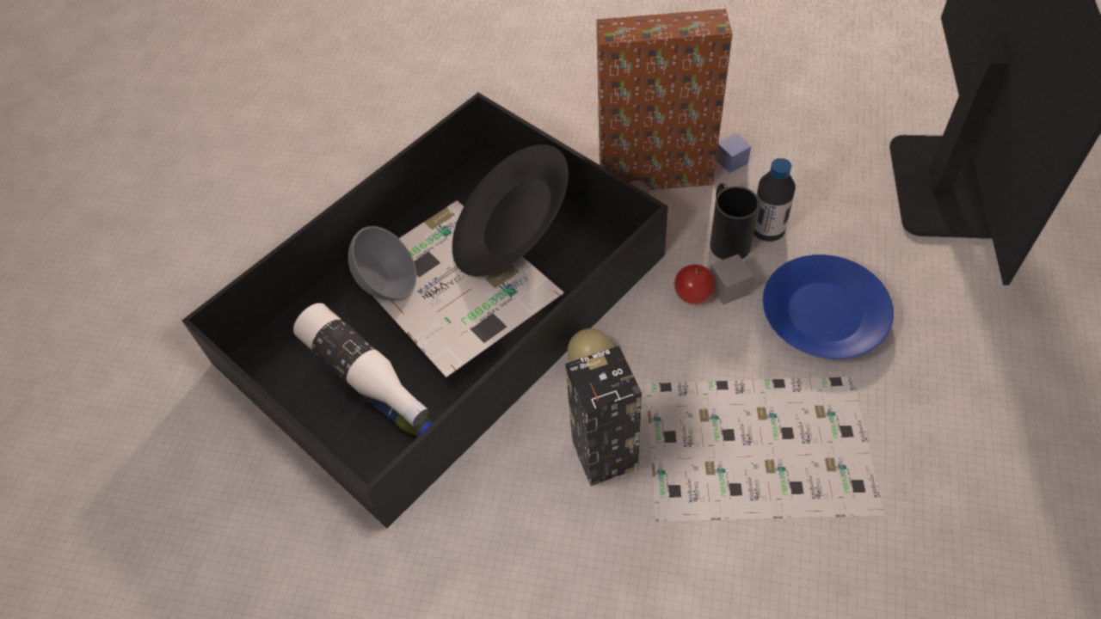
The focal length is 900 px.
**Question:** Please compute the straight-line distance between the mug at (732, 229) and the box at (662, 95). Report lengths in meters. Roughly is fine.
**Answer:** 0.2

**Question:** How far away does the mug at (732, 229) sit from the point where this was shot? Report lengths in meters. Roughly is fine.
**Answer:** 1.4

**Question:** What's the depth of the plate at (509, 211) in this frame? Report lengths in meters. Roughly is fine.
**Answer:** 1.4

